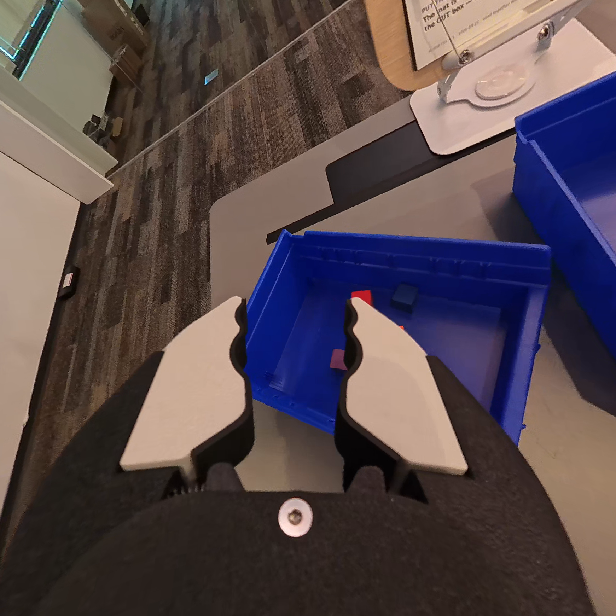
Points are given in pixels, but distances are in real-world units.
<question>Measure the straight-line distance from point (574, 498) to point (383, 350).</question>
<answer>Approximately 31.0 centimeters.</answer>
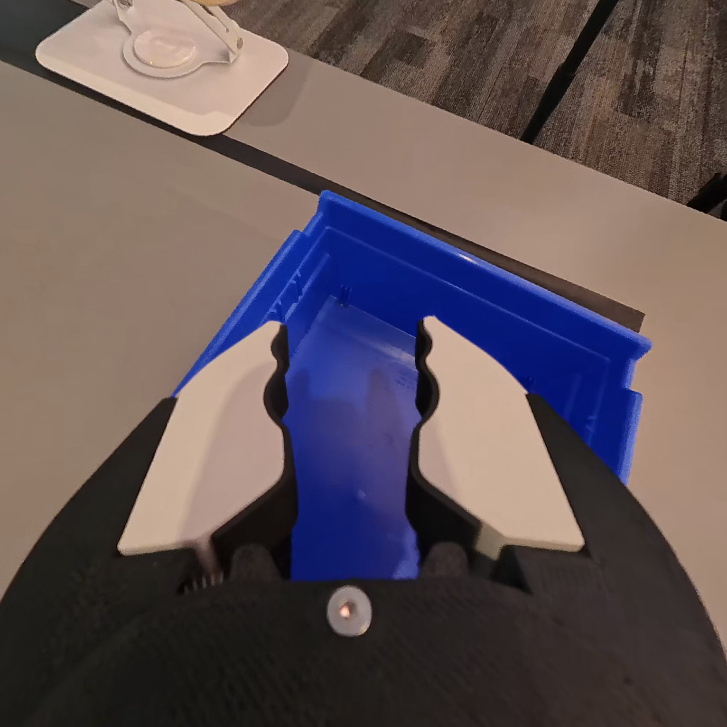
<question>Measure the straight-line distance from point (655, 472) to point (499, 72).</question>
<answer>Approximately 185.5 centimeters.</answer>
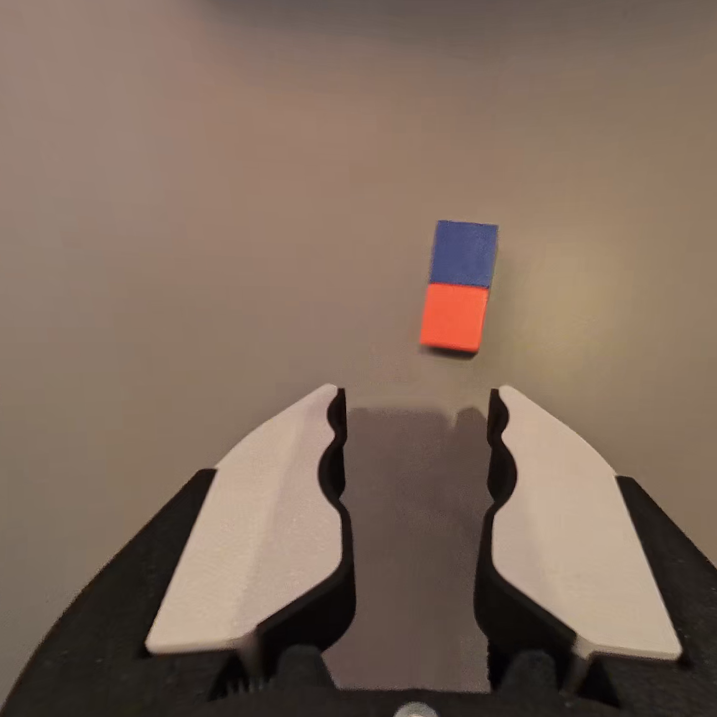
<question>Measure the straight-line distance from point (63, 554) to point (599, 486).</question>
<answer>Approximately 29.7 centimeters.</answer>
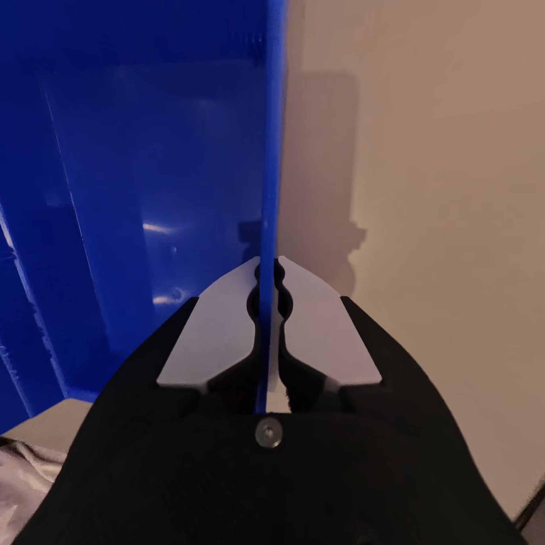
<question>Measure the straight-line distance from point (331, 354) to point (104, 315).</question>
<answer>Approximately 25.4 centimeters.</answer>
